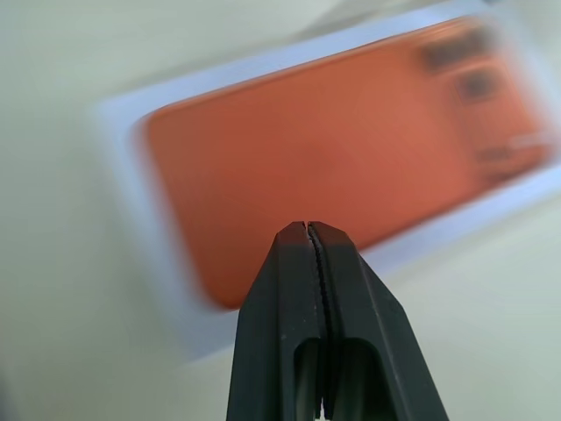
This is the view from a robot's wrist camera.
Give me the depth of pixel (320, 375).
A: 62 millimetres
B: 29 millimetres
A
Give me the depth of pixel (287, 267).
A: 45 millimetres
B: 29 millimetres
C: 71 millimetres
C
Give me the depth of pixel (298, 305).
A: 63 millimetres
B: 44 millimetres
A
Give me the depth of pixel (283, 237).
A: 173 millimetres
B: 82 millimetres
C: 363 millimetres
B
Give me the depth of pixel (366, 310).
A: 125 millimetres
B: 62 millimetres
B
